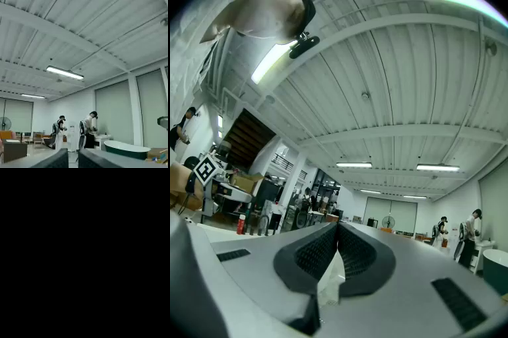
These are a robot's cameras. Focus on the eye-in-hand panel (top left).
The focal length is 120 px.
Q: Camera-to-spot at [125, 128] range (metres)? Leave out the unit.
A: 3.62
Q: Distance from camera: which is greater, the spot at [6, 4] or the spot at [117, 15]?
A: spot at [117, 15]
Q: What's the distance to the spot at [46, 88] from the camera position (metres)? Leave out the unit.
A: 6.00
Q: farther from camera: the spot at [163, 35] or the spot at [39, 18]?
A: spot at [163, 35]
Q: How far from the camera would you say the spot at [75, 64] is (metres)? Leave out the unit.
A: 3.60
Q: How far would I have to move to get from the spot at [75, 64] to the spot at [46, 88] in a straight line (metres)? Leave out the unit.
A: 3.08
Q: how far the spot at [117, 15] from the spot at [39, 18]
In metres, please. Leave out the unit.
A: 1.44
